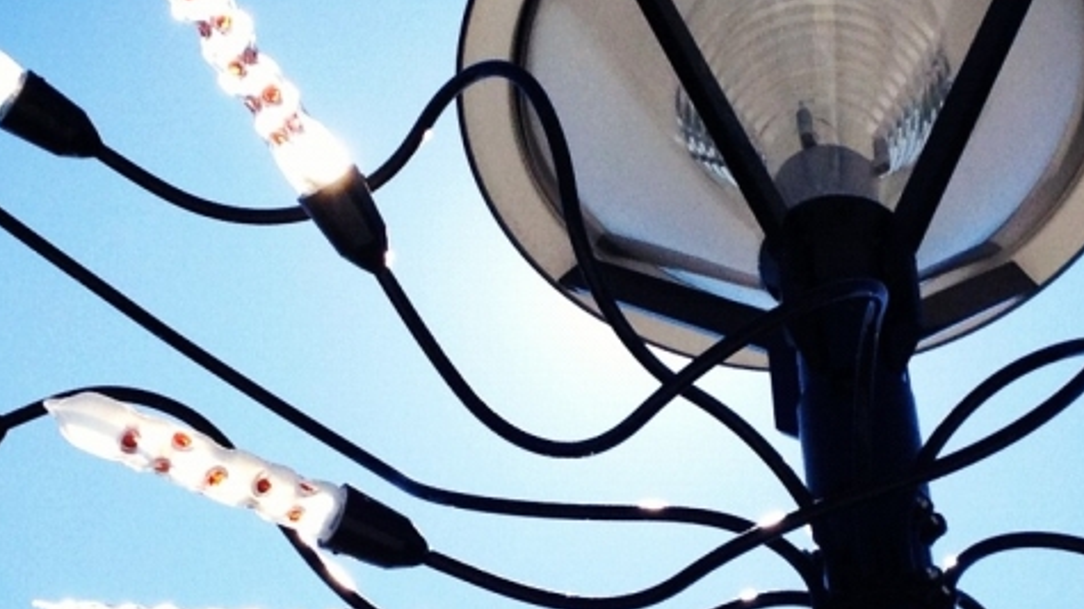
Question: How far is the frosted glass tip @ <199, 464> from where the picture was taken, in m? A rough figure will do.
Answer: 1.4 m

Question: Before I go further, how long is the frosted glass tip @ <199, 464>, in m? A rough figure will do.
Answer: 0.2 m

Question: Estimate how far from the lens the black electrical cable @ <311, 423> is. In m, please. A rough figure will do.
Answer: 1.5 m

